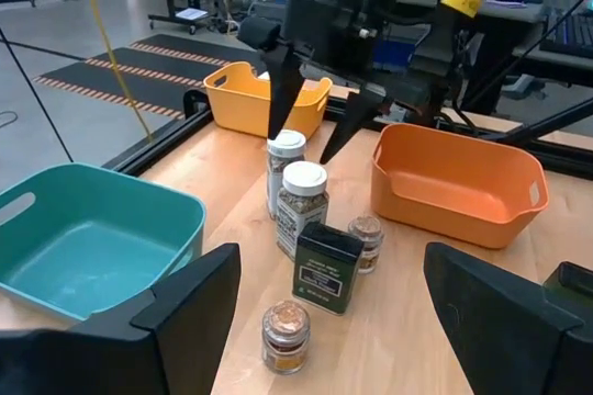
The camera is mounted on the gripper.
Expressed in the hand's own frame, the displacement to the small jar at x=287, y=319 is 18 mm left, 130 mm down and 137 mm forward.
The along-axis distance from the fingertips to the white cap at x=304, y=173 works out to 264 mm.
From the hand's current position, the teal tray at x=87, y=232 is to the left.
The fingertips would come level with the teal tray at x=87, y=232 after a forward move of 283 mm.
